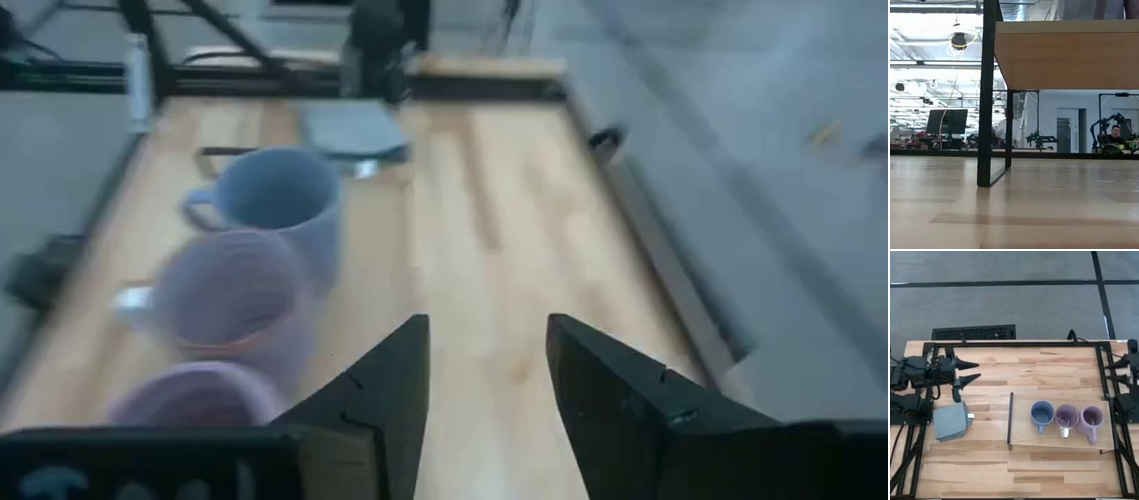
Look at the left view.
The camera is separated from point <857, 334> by 1.737m.
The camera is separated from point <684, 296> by 0.585m.
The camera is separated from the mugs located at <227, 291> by 0.286m.
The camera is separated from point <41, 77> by 0.735m.
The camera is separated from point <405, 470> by 0.077m.
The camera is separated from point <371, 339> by 0.515m.
